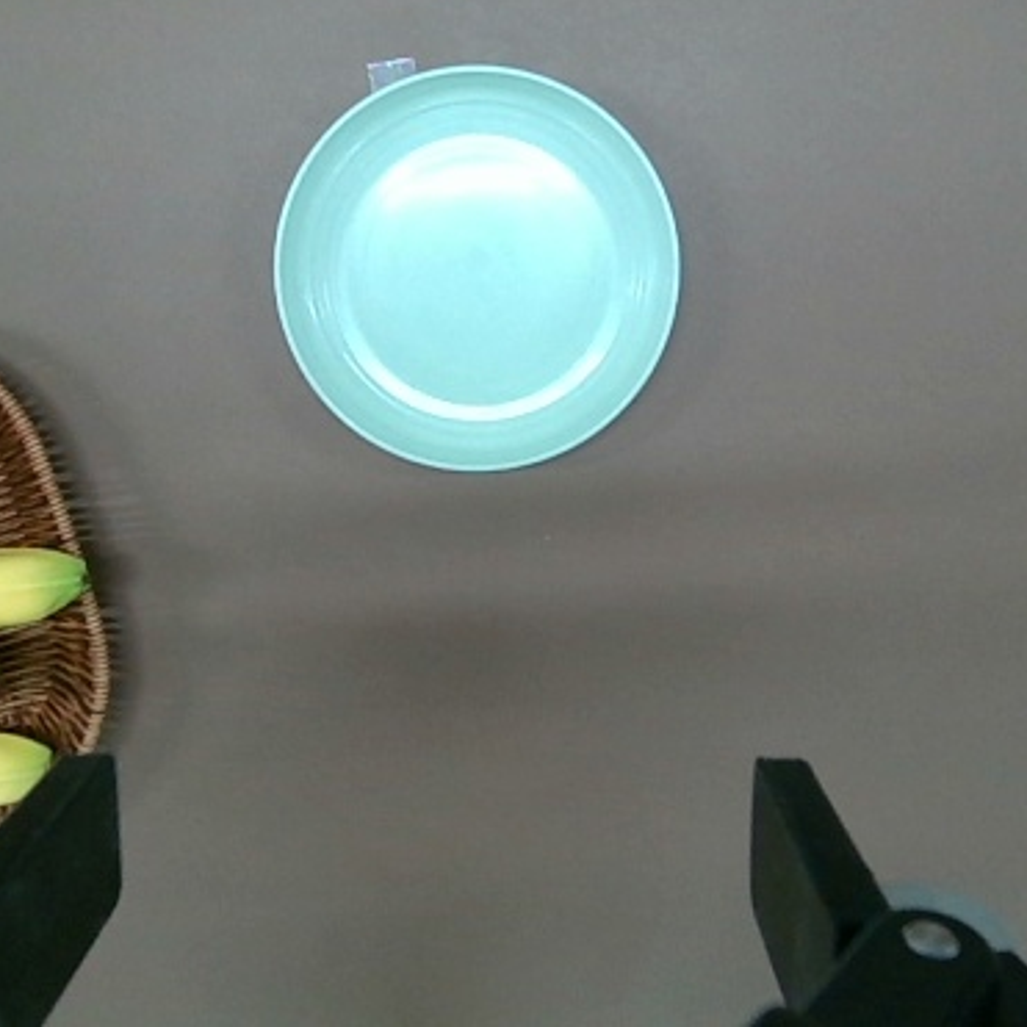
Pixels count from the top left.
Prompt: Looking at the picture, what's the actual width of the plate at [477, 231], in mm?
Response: I'd estimate 198 millimeters.

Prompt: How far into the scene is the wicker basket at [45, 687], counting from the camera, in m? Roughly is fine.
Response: That's 0.56 meters.

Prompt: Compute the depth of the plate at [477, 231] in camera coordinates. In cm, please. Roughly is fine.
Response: Close to 54 centimeters.

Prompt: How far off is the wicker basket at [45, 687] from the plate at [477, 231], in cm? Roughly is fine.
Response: I get 33 centimeters.

